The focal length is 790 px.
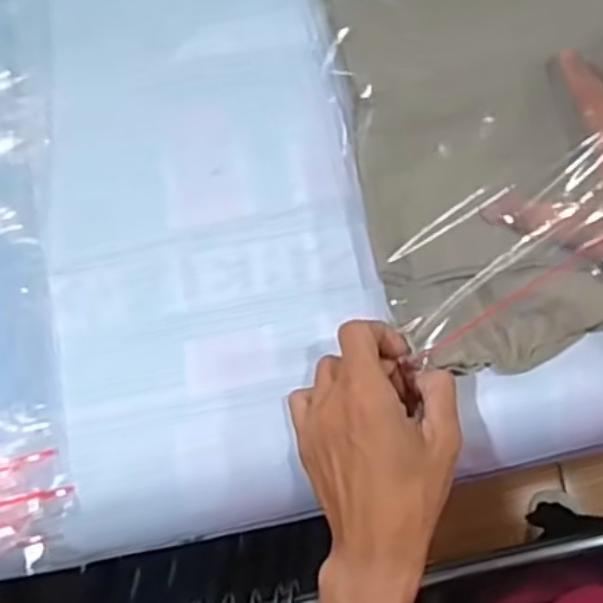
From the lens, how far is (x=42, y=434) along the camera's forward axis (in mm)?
539

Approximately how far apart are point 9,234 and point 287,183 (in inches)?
7.53

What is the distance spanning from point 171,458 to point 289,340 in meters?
0.101

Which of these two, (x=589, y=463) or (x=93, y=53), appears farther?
(x=589, y=463)

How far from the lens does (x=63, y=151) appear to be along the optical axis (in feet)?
1.955

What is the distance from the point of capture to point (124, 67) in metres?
0.609

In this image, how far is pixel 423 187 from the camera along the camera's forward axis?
1.760 feet

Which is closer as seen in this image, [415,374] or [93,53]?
[415,374]

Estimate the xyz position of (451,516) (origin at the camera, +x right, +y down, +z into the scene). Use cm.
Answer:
(27.0, 38.3, 139.1)

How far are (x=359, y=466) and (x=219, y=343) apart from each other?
0.141 m

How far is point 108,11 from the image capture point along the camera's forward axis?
0.615 m

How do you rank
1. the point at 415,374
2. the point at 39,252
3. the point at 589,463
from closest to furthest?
1. the point at 415,374
2. the point at 39,252
3. the point at 589,463

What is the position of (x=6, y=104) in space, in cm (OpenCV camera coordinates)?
(-20.4, -14.1, 61.0)

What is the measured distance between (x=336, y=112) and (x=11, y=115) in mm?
231

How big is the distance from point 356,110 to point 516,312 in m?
0.183

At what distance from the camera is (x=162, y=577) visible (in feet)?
2.478

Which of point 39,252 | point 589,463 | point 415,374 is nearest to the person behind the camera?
point 415,374

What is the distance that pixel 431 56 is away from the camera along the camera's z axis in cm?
56.3

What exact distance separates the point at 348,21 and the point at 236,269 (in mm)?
200

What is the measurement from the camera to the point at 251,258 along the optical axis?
0.555m

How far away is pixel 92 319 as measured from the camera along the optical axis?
556mm

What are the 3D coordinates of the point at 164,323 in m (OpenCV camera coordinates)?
(-0.086, 0.014, 0.548)

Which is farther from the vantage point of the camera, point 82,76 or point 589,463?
point 589,463
